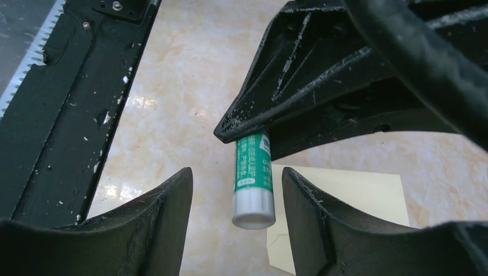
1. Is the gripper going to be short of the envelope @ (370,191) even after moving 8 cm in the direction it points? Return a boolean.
True
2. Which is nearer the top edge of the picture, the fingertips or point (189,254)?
The fingertips.
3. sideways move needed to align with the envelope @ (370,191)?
19.3 cm right.
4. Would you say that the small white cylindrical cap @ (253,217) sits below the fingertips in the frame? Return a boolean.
True.
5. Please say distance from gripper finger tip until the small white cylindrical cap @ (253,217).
About 4.5 cm.
